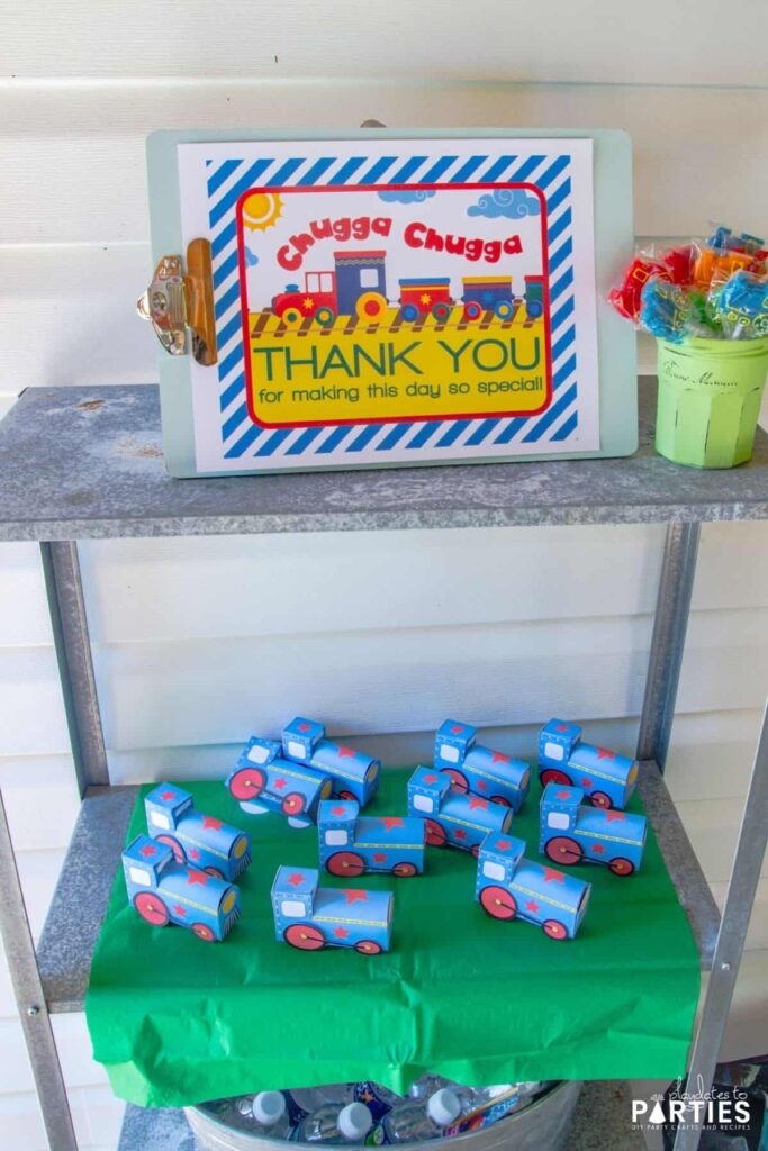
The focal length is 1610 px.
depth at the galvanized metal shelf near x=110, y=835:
135.4 centimeters
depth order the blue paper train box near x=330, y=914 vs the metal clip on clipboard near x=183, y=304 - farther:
The blue paper train box
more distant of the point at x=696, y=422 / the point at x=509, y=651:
The point at x=509, y=651
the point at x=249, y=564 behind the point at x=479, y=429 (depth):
26.1 centimeters
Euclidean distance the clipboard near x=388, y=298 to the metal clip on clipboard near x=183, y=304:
13.4 centimeters
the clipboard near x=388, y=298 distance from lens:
105.3 centimeters
